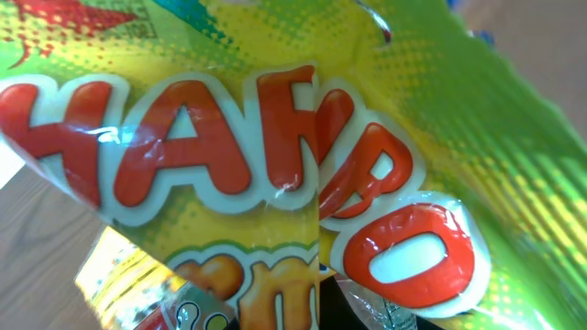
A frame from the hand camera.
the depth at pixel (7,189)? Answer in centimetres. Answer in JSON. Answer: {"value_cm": 38.9}
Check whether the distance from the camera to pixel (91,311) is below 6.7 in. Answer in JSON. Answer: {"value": false}
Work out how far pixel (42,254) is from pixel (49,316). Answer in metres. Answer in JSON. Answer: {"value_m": 0.072}
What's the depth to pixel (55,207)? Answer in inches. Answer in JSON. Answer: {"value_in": 14.1}
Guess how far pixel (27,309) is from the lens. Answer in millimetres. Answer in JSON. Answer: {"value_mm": 323}
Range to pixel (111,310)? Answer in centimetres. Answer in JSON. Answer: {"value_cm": 25.9}
